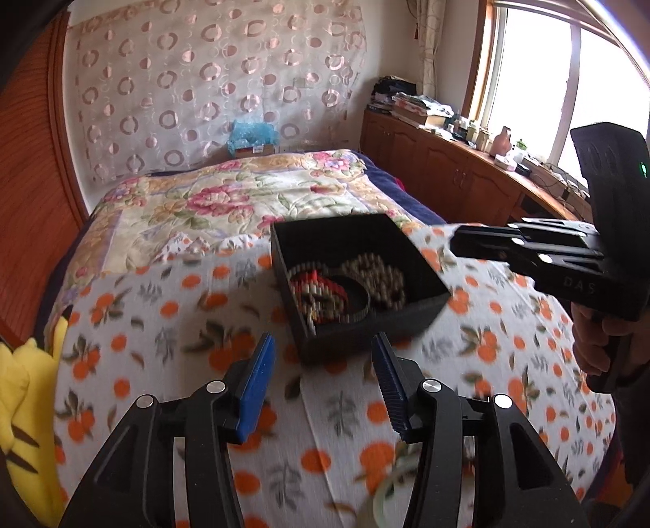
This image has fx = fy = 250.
Question: depth from camera for the spot at (165, 196)
Answer: 36.2 inches

Question: Please tell me the depth of the spot at (354, 131) as seen from the camera.
Answer: 77.3 inches

Question: How far off is the spot at (412, 70) from whoever took this picture?
Answer: 60.4 inches

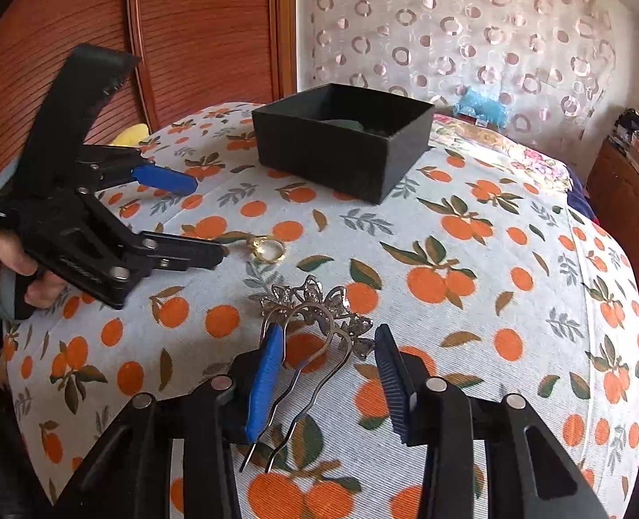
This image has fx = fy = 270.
Question: depth from camera for the spot at (148, 184)
Answer: 7.1 inches

Question: Please tell me the depth of the spot at (563, 286) as seen from the camera.
Answer: 5.8 inches

Question: How far off is the spot at (197, 326) from whoever took this picture?
Answer: 5.5 inches

